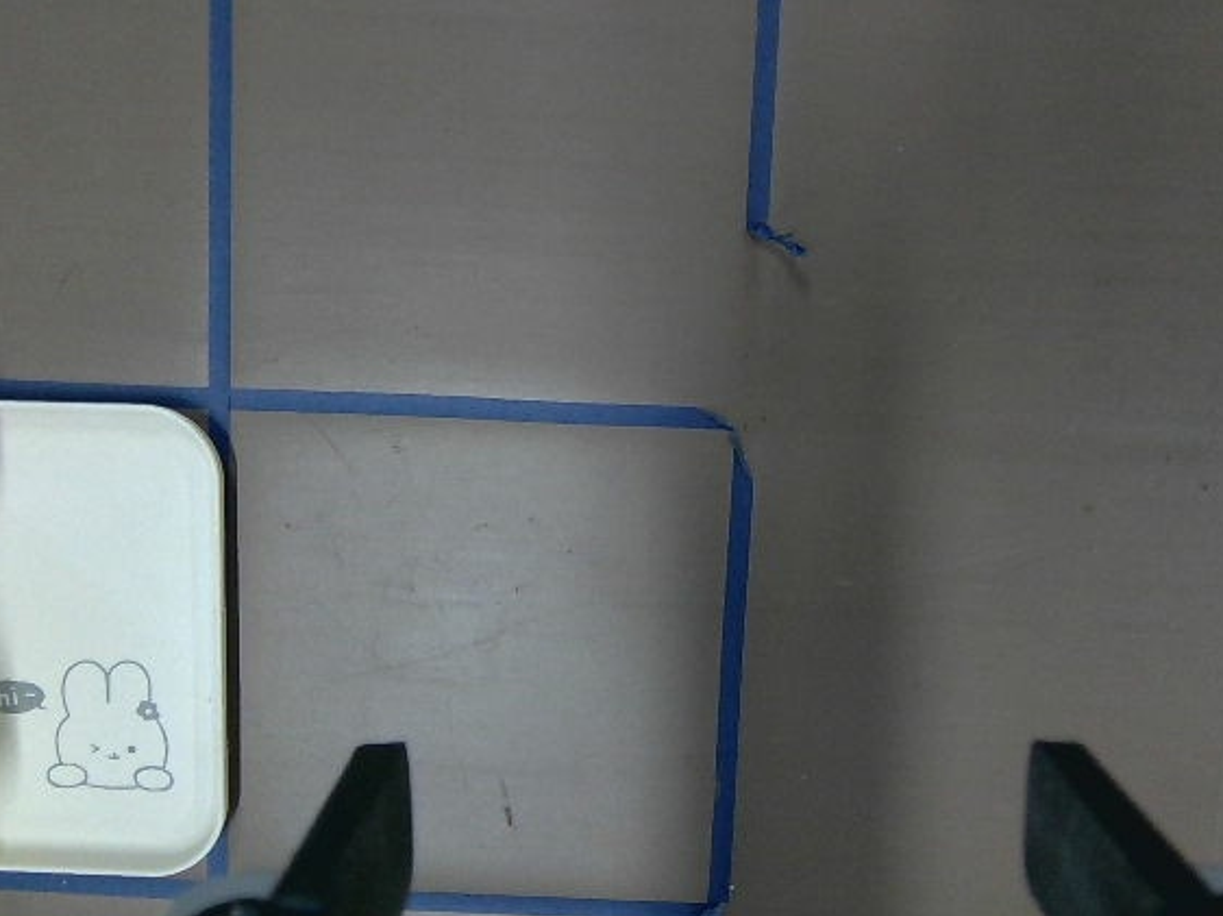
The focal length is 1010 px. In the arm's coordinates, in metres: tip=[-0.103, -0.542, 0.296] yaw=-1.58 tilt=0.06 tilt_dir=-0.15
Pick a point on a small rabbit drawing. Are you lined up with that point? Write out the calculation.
Small rabbit drawing: at (109, 738)
Spot straight below the gripper: (677, 489)
Error right in the image ≈ -0.271 m
Error up in the image ≈ -0.112 m
Image right, in the arm's axes = (cos(yaw), sin(yaw)) = (cos(-1.58), sin(-1.58)) = (-0.009, -1.000)
Image up, in the arm's axes = (-sin(yaw), cos(yaw)) = (1.000, -0.009)
Move = error right × image right + error up × image up = -0.271 × (-0.009, -1.000) + (-0.112) × (1.000, -0.009) = (-0.110, 0.272) m
Target = tip + move = (-0.103, -0.542) + (-0.110, 0.272) = (-0.213, -0.270) m
Length of the move = √((-0.110)² + 0.272²) = 0.293 m
Lined up (within 0.02 m)? 0.293 ≥ 0.02, so no
